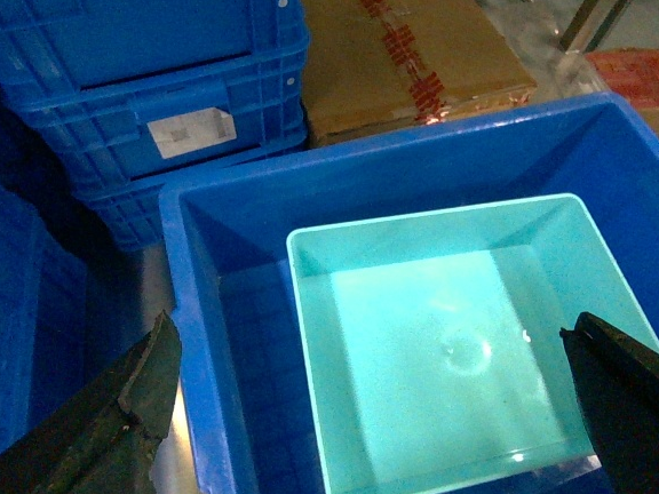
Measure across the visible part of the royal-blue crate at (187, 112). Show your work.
Real size ≈ 28.5 cm
Edge pixels: (53, 149), (300, 83)
Size in pixels = sqrt((300 - 53)^2 + (149 - 83)^2) = 256 px
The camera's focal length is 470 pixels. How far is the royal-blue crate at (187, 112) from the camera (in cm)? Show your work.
Depth = focal length * real size / size in pixels = 470 * 28.5 / 256 = 52.3 cm
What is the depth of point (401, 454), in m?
0.452
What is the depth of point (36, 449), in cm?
6.5
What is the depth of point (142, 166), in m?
0.572
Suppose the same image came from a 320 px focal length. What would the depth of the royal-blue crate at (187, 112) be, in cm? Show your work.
Depth = focal length * real size / size in pixels = 320 * 28.5 / 256 = 35.6 cm
